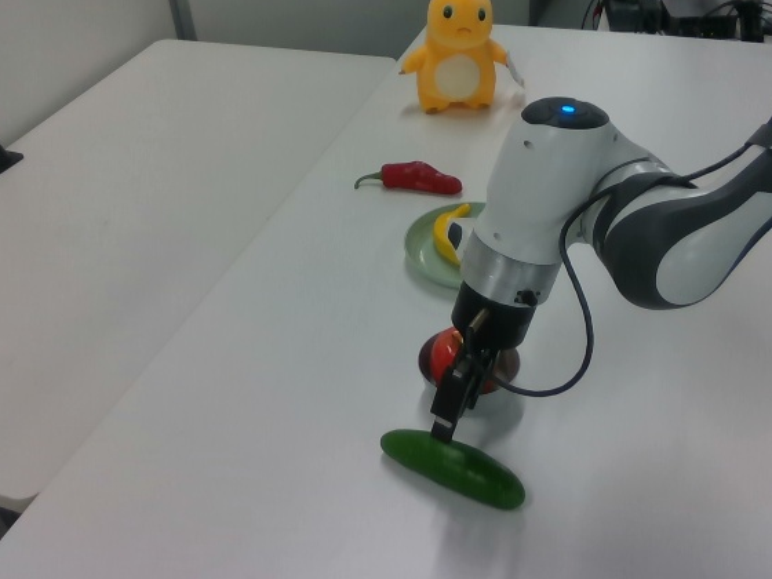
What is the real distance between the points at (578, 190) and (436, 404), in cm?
24.4
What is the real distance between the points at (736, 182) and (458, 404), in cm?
31.1
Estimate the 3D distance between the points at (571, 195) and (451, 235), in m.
0.158
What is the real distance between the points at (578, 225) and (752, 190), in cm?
15.2
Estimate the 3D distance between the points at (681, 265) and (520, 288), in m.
0.145
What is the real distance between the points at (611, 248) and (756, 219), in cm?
11.2
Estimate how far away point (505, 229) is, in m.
0.728
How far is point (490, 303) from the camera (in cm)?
79.4
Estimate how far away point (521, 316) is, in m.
0.770
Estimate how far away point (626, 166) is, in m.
0.726
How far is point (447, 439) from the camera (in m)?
0.836
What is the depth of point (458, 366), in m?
0.786
